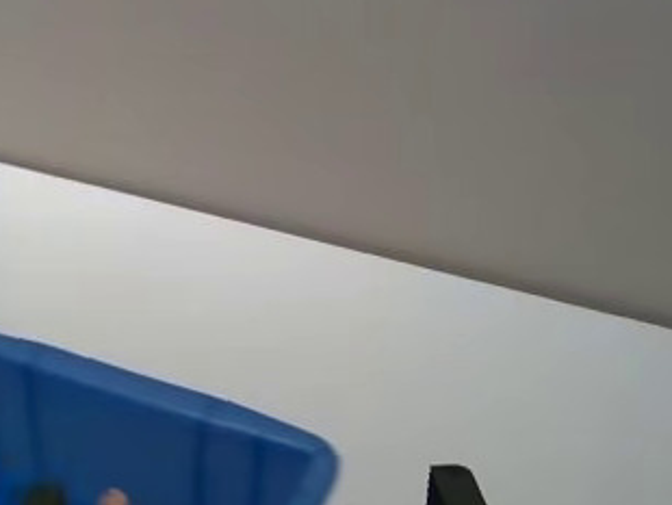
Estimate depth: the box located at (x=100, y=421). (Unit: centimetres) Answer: 31.7 cm
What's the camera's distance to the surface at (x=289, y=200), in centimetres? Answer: 56.5 cm
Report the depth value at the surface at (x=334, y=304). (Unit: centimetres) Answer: 49.8 cm
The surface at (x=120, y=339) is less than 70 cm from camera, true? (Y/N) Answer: Y
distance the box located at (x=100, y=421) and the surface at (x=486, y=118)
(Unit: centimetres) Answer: 29.1 cm
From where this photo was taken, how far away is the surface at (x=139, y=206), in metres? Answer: 0.568 m
